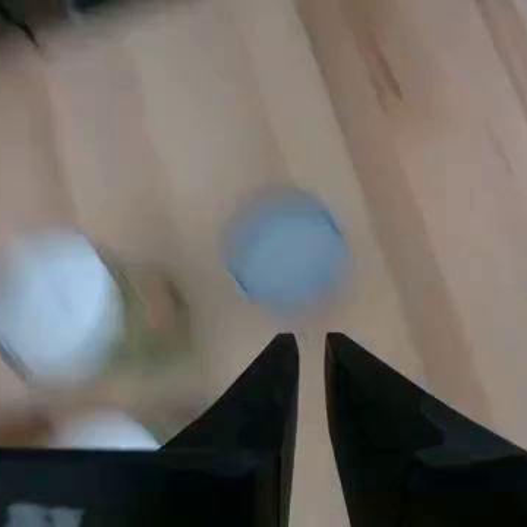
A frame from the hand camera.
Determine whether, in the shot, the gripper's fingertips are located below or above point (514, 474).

above

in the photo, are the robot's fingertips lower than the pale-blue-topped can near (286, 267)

yes

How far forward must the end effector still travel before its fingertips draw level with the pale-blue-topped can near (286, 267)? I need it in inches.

~5.6 inches

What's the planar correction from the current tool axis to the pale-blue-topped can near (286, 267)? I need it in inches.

0.1 inches to the right; 1.2 inches down

